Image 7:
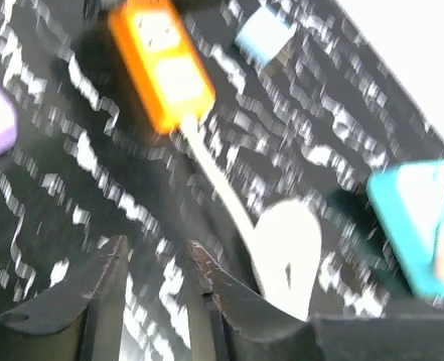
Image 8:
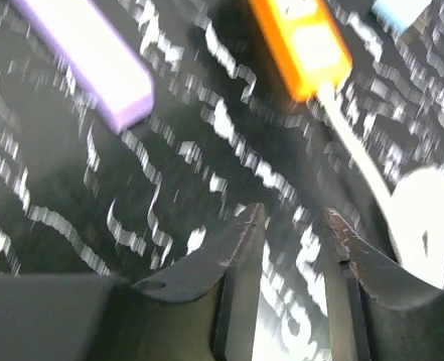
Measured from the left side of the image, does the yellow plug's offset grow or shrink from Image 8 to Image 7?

Shrink.

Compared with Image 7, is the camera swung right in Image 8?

No.

